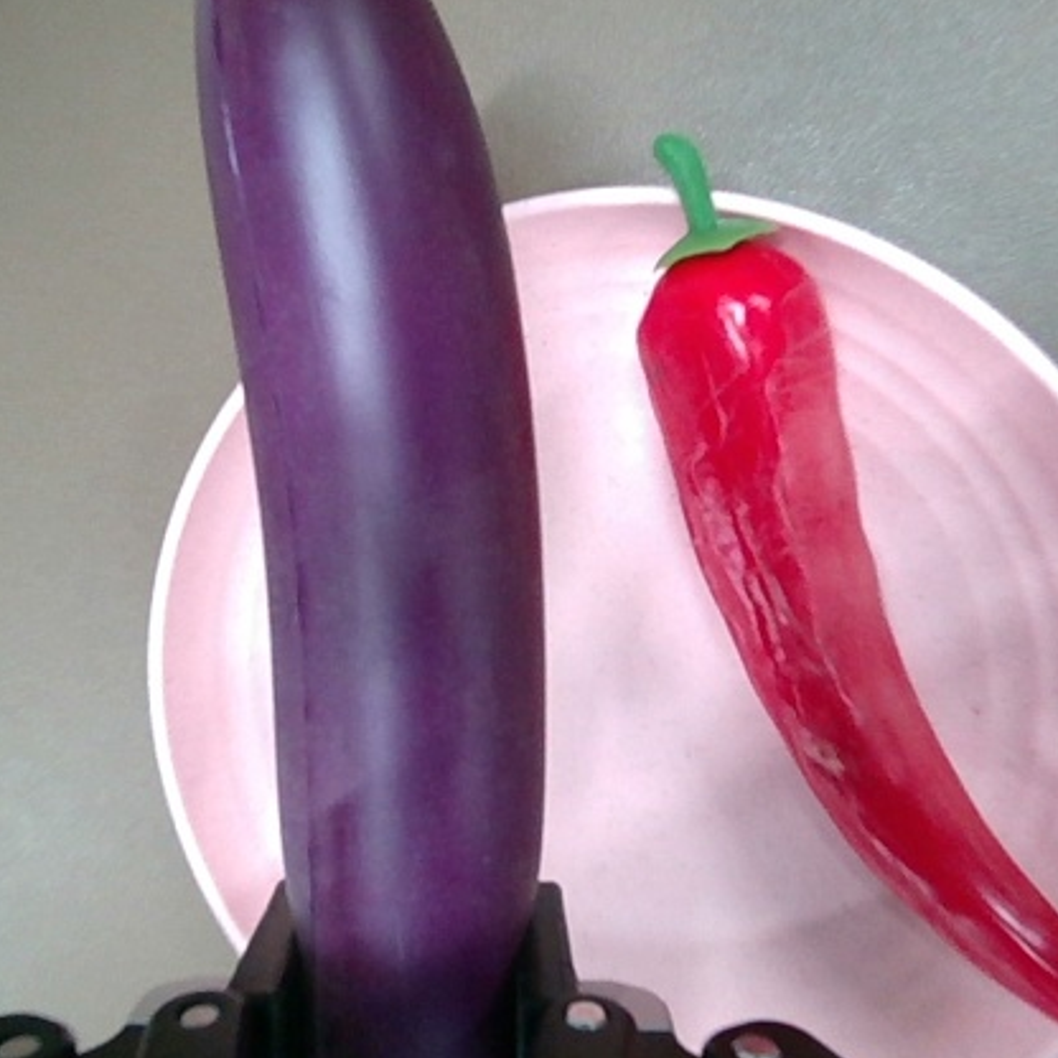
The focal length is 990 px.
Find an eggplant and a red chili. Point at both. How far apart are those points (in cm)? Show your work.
Eggplant: pixel (354, 199), depth ≈ 9.6 cm
Red chili: pixel (733, 331), depth ≈ 15.9 cm
Gap in the image plane ≈ 5.3 cm
Depth gap = 15.9 - 9.6 = 6.3 cm
Distance = sqrt(gap in the image plane^2 + depth gap^2) = sqrt(5.3^2 + 6.3^2) = 8.2 cm
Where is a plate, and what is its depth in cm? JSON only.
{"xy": [1033, 591], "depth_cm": 17.5}
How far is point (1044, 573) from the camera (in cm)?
17.3
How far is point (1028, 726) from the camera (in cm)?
17.9
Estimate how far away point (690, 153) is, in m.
0.184
